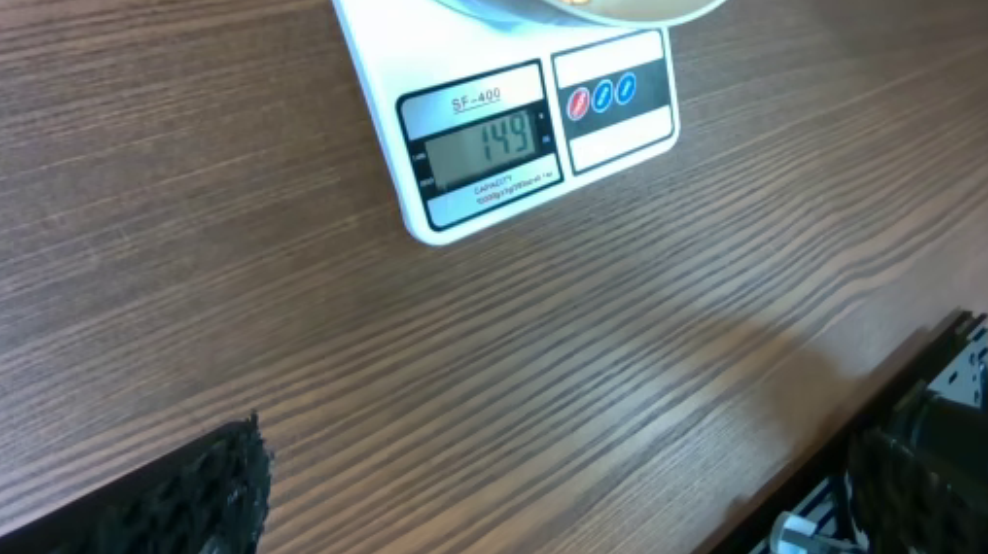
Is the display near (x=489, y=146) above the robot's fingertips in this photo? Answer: Yes
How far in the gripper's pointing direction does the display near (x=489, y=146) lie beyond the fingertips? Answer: ~0.179m
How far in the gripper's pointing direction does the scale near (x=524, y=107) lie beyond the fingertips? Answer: ~0.193m
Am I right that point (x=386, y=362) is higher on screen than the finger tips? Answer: Yes
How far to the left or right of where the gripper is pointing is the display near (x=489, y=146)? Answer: Left 0.035m
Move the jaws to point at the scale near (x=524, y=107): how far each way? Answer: Left 0.021m and up 0.004m
